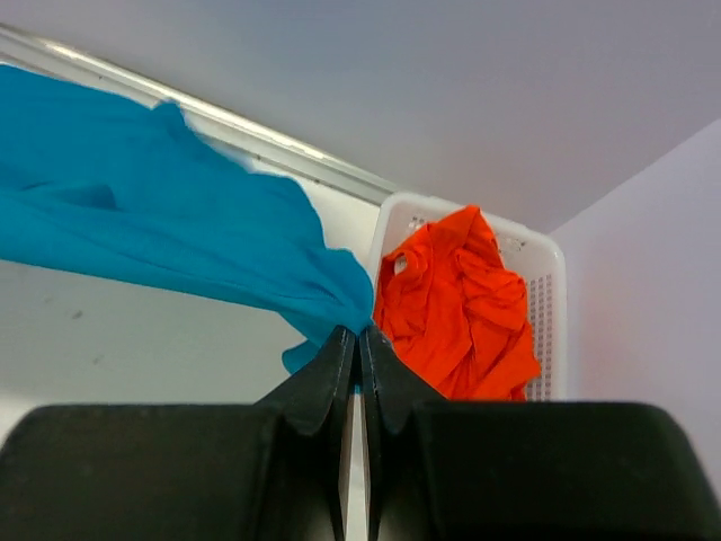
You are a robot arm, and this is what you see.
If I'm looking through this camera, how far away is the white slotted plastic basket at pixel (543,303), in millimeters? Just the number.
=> 600
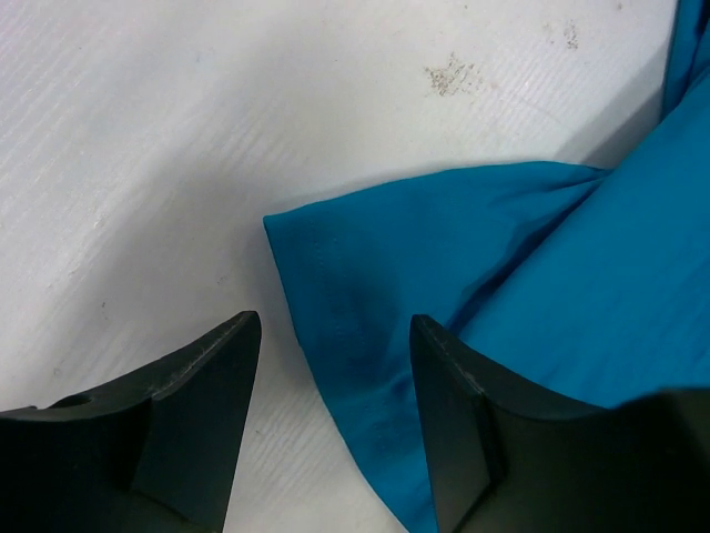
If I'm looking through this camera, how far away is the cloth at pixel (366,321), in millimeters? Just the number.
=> 165
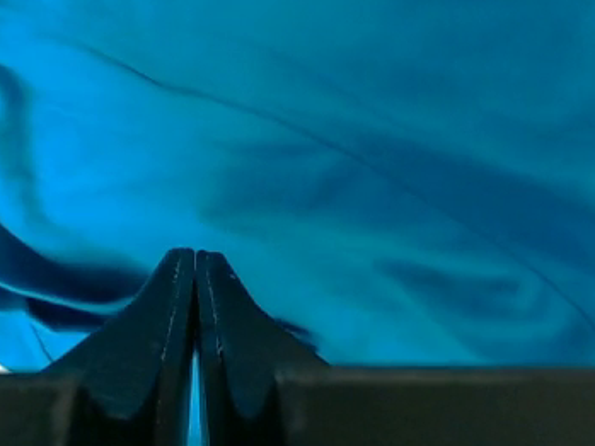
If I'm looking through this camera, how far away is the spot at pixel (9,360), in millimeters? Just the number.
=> 245
